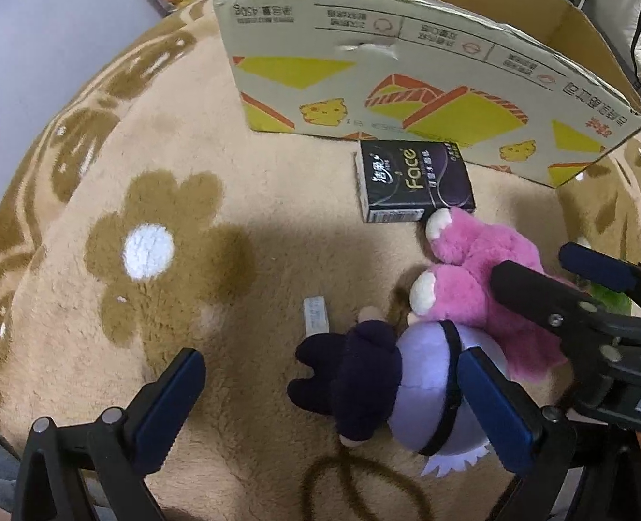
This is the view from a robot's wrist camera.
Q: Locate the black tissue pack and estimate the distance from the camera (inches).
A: (413,181), 6.0 inches
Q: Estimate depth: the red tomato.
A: red tomato not found
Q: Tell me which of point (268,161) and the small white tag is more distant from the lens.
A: point (268,161)
